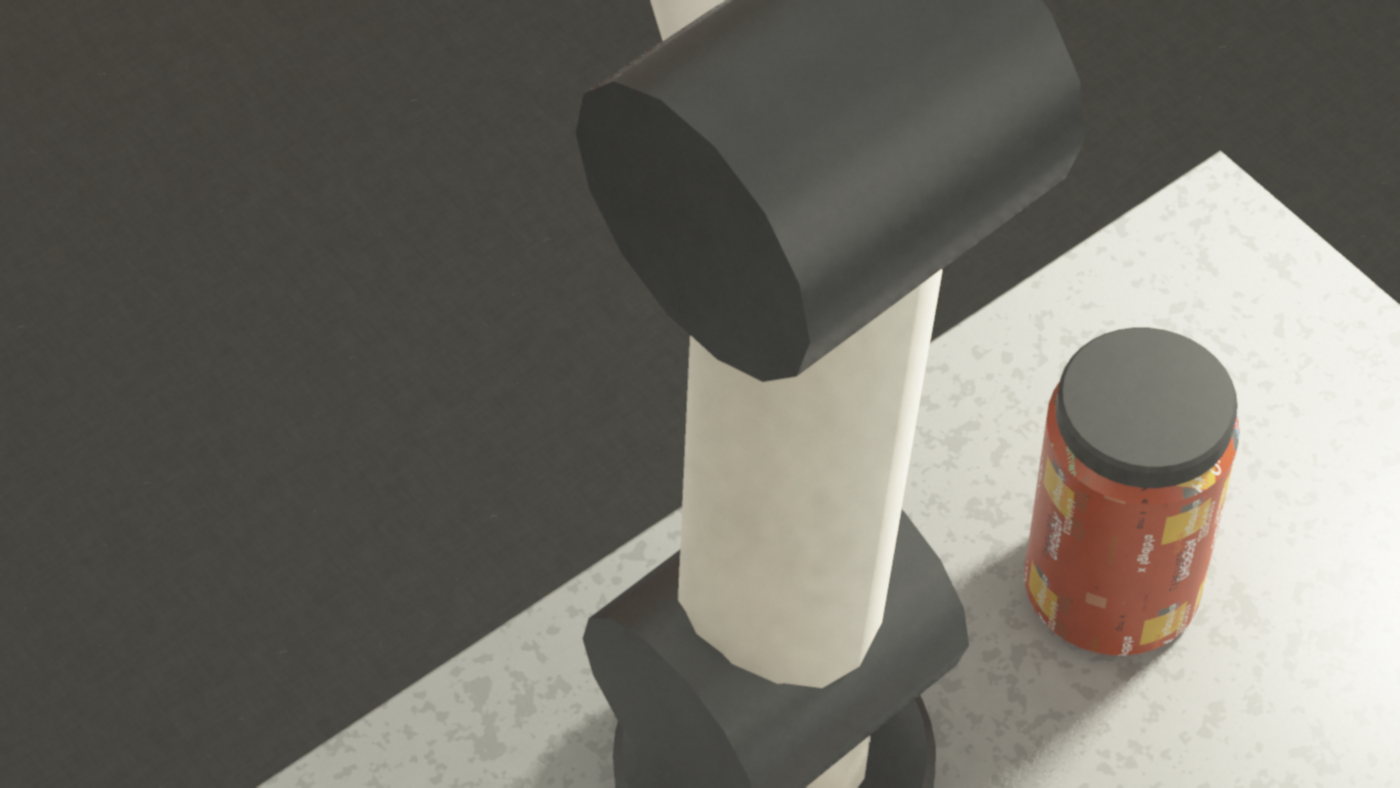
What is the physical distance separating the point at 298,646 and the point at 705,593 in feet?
4.112

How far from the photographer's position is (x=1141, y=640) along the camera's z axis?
128.1cm

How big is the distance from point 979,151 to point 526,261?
5.460 ft

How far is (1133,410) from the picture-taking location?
3.912ft

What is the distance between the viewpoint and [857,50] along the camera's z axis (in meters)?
0.835

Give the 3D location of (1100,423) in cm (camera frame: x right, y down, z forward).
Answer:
(16.3, 1.2, 118.9)

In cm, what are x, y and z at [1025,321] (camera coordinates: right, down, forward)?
(15.7, -3.5, 140.4)

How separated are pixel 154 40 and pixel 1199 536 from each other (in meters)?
1.635

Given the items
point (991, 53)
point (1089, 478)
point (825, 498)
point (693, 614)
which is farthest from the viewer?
point (1089, 478)

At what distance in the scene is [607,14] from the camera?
2.661 meters

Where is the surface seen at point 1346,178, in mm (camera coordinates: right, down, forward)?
(563, -188, 2536)

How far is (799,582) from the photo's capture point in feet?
3.404

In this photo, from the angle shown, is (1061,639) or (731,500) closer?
(731,500)

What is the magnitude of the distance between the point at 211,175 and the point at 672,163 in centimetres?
177.0

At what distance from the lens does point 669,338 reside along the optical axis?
8.030 ft

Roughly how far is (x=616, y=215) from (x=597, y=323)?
5.127 ft

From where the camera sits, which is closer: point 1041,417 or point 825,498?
point 825,498

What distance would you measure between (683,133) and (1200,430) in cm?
42.5

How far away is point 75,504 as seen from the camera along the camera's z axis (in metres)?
2.360

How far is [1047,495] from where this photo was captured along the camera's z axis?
4.047ft

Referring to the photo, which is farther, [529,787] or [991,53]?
[529,787]

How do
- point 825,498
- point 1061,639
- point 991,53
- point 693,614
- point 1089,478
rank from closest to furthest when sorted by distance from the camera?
point 991,53
point 825,498
point 693,614
point 1089,478
point 1061,639

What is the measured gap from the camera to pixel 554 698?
1.288 m
